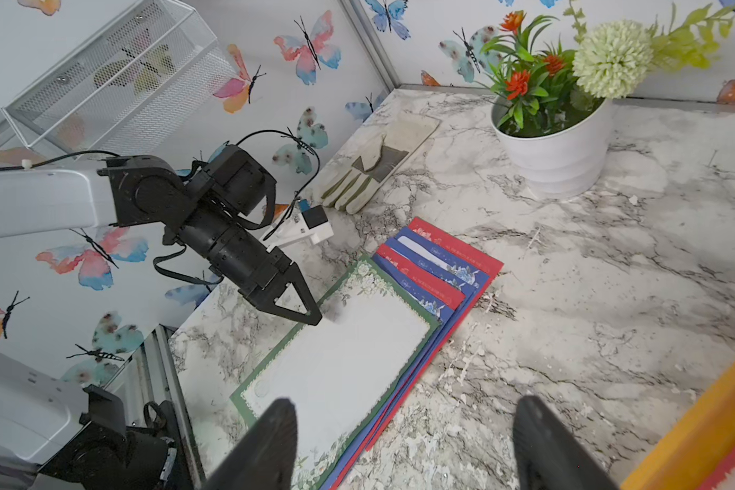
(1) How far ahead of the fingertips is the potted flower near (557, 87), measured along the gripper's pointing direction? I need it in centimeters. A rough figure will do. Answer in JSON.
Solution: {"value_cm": 32}
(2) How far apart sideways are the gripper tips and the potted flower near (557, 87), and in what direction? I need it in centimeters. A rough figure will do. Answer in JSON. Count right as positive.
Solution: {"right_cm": 16}
